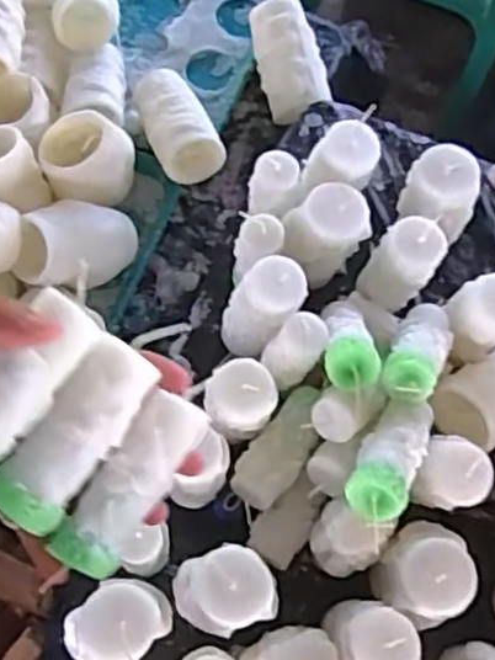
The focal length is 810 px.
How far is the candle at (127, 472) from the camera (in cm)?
42.6
